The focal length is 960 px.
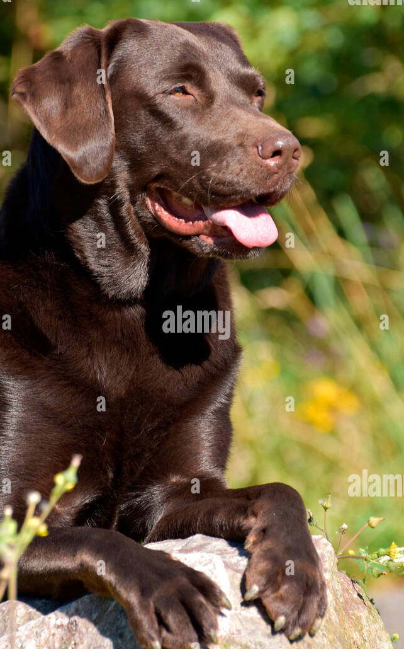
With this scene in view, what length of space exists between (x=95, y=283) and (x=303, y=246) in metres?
3.21

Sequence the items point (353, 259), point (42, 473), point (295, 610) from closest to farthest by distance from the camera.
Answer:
1. point (295, 610)
2. point (42, 473)
3. point (353, 259)

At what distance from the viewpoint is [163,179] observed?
302 cm

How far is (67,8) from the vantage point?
7327 millimetres

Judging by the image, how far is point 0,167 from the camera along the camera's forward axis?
889 cm

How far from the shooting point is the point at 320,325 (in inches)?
238

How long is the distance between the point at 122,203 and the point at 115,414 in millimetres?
669

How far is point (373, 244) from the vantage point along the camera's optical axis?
22.6ft

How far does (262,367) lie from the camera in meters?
5.84

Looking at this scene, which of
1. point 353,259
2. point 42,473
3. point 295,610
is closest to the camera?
point 295,610

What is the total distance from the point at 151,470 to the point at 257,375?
2.97 metres

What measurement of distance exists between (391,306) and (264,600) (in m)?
4.21

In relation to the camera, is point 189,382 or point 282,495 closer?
point 282,495

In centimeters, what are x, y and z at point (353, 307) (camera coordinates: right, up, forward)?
(99, 11, 635)

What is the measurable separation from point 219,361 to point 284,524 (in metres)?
0.86

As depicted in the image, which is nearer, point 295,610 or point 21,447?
point 295,610

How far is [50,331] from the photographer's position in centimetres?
288

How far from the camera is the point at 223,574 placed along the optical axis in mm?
2266

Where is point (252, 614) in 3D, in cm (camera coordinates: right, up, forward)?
(12, -67, 221)

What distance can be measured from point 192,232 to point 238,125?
1.19 feet

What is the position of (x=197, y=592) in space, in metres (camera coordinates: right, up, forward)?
(-0.01, -0.60, 2.13)

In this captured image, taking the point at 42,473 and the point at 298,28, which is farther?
the point at 298,28

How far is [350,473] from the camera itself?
559cm
